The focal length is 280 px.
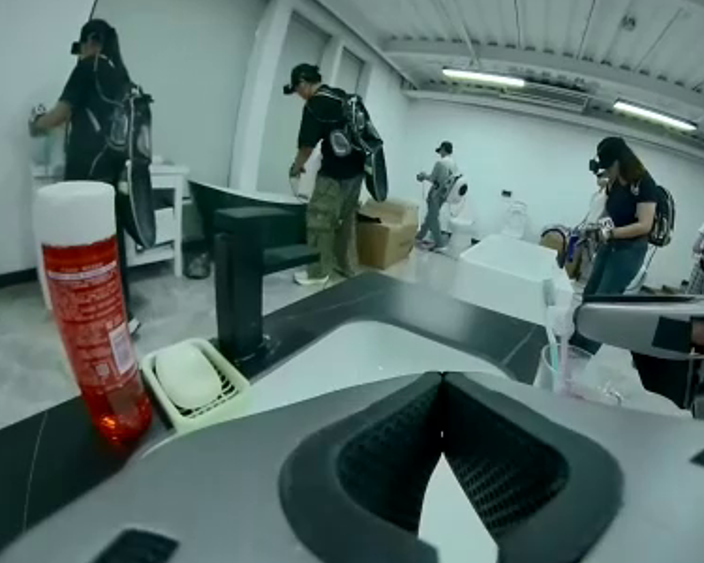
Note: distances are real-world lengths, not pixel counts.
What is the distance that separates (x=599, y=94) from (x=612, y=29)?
1581 millimetres

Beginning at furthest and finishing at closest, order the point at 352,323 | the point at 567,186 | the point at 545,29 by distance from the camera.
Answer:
1. the point at 567,186
2. the point at 545,29
3. the point at 352,323

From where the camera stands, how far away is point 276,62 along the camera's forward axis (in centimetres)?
248.9

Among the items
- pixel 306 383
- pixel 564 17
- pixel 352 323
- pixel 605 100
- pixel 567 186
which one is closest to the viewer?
pixel 306 383

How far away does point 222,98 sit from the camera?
2.42 meters

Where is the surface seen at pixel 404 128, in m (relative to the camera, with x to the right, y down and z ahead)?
(0.841, -2.779, 4.643)

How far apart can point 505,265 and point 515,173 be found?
10.151 ft

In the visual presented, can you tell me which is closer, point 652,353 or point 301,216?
point 652,353

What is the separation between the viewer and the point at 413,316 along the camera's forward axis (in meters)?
0.54

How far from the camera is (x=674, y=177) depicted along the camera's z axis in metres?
2.28

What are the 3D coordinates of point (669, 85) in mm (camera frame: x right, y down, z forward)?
(3391, -2141, 1357)

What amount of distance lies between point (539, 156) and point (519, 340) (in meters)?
4.44

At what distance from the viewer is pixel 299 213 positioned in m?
2.80

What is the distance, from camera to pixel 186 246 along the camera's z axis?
7.547ft

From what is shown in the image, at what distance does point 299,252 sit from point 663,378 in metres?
0.43

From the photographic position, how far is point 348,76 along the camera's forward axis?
11.481 feet

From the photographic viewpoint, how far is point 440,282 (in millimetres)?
2801

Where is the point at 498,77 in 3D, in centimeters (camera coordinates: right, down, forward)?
(176.2, -265.6, 273.8)

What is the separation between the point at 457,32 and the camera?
2479 millimetres

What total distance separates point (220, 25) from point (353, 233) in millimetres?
2313

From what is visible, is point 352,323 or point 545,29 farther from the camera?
point 545,29

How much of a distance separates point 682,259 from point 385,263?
473.9cm

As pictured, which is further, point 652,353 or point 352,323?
point 352,323
